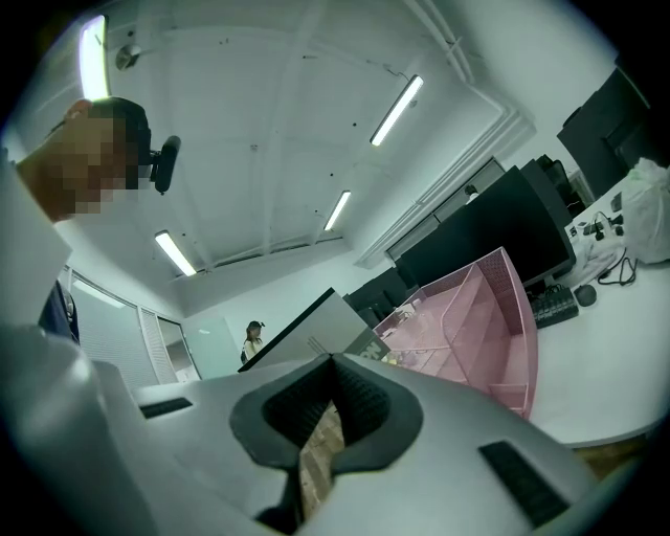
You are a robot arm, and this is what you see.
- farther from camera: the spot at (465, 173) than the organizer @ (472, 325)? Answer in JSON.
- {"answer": true}
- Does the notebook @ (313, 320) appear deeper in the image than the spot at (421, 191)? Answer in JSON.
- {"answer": false}
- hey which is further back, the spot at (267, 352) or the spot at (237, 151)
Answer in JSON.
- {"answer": "spot at (237, 151)"}
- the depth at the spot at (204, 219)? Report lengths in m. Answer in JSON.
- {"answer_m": 2.10}
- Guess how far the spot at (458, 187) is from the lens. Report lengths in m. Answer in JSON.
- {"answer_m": 2.41}
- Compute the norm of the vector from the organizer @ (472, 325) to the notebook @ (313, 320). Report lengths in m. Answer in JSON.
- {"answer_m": 0.29}
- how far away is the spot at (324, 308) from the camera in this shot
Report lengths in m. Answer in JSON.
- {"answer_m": 0.23}
